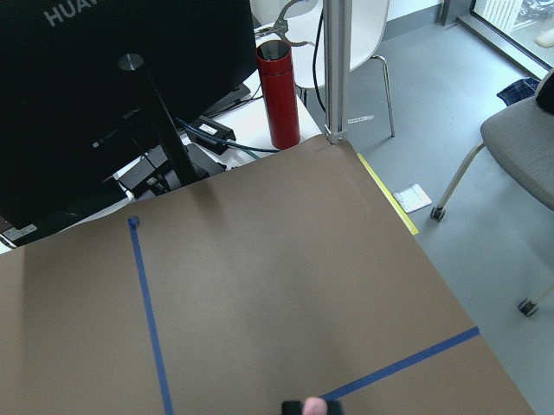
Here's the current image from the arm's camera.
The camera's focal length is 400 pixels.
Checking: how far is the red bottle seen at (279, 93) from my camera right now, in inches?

29 in

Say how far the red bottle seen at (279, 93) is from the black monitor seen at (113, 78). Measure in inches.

11 in

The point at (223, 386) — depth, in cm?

51 cm

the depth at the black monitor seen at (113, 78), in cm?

58 cm

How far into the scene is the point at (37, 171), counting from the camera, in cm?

60 cm

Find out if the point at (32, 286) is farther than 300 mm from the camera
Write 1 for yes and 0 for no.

1

